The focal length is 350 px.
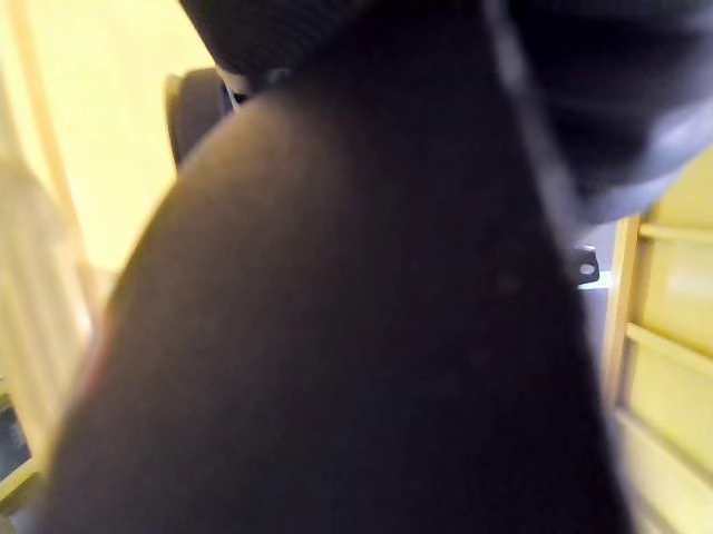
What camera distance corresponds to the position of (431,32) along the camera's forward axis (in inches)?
1.89

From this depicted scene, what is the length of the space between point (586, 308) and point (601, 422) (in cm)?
1.9

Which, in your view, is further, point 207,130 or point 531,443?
point 207,130

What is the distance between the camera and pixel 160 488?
0.040 meters

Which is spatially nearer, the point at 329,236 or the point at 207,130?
the point at 329,236

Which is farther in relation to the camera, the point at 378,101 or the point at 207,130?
the point at 207,130

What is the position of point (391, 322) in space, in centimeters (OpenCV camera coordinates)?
(0.3, 0.4, 4.3)

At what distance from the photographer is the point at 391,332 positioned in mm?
43

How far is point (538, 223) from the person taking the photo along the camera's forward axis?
0.147 ft

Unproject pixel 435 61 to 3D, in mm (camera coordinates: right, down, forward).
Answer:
(10, -31, 48)

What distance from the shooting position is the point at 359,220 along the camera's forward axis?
0.047 meters

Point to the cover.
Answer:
[333,333]

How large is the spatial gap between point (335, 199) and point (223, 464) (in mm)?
35

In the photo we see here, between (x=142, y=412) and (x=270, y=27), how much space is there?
0.173 ft

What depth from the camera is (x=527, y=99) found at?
5.1cm

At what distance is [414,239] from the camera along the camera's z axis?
45 millimetres

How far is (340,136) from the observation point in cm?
4.9
